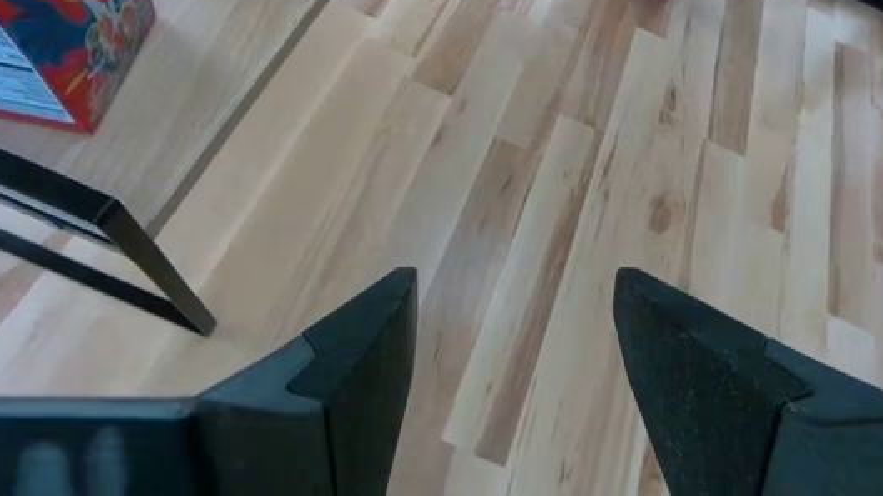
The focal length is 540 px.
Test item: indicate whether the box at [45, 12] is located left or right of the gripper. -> Left.
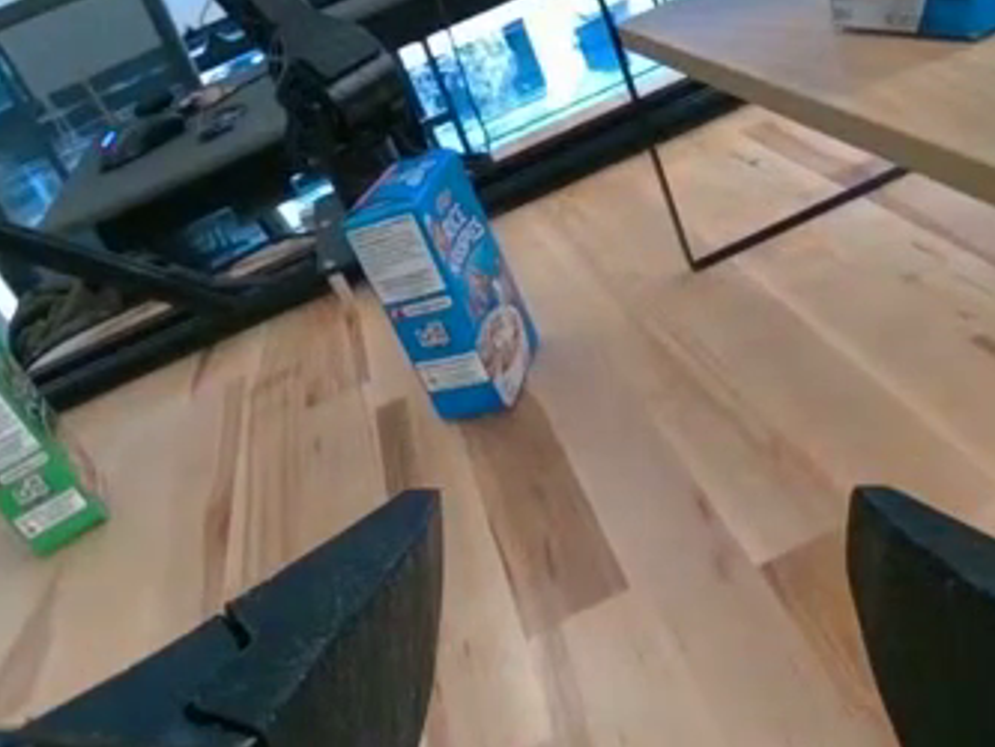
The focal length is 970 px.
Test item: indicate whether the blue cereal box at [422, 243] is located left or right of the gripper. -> Left.
